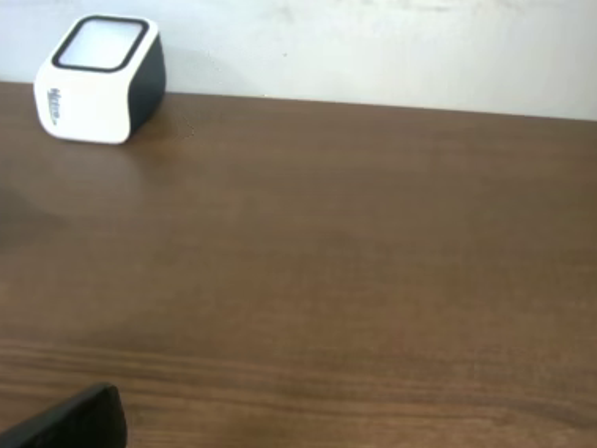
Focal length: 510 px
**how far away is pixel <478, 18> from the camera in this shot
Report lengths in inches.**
21.1 inches

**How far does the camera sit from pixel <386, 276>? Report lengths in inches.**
14.3 inches

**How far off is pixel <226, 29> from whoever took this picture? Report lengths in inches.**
23.0 inches

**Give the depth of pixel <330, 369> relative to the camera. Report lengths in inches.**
11.7 inches

